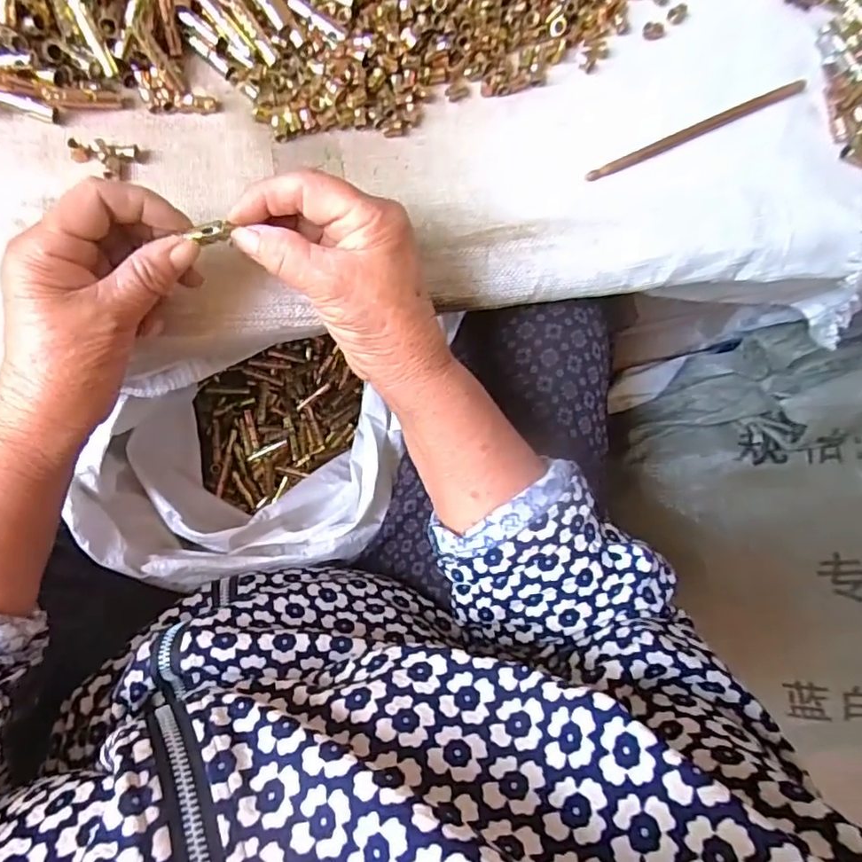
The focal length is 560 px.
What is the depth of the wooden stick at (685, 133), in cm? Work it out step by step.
Edge pixels: (585, 179), (806, 82)
Physical size: about 16.1 cm
Size in pixels = sqrt((806 - 585)^2 + (179 - 82)^2) = 241 px
Depth = focal length * physical size / size in pixels = 560 * 16.1 / 241 = 37.4 cm
